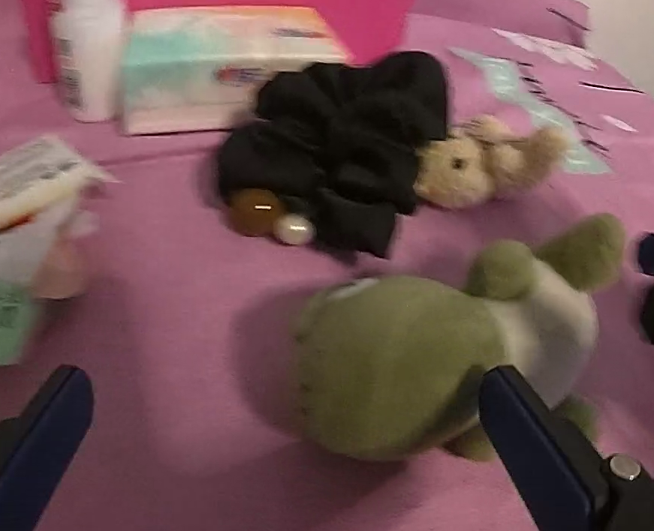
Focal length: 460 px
(1) Camera distance of the white spray bottle located at x=85, y=32? Reply in plain English.
Solution: Around 0.208 m.
(2) Ranking the black scrunchie located at x=348, y=137 and the surface at x=319, y=361 by distance from the camera, which comes out farther? Reply in plain English.
Solution: It's the black scrunchie located at x=348, y=137.
(3) If you stretched a string from the surface at x=215, y=282 straight to the tissue pack located at x=228, y=62, how long would it be? Reply in plain English.
Solution: I'd say 0.118 m.
(4) What is the distance between the camera and the surface at x=307, y=175? Reply in plain English.
Solution: Around 0.196 m.
(5) Could you figure out which of the small cream teddy bear located at x=483, y=160 and the surface at x=292, y=324 is farther away? Reply in plain English.
Solution: The small cream teddy bear located at x=483, y=160 is the more distant one.
(6) Tell me how far into the scene the tissue pack located at x=228, y=62 sits, measured from the camera. Reply in plain English.
Solution: It's 0.222 m away.
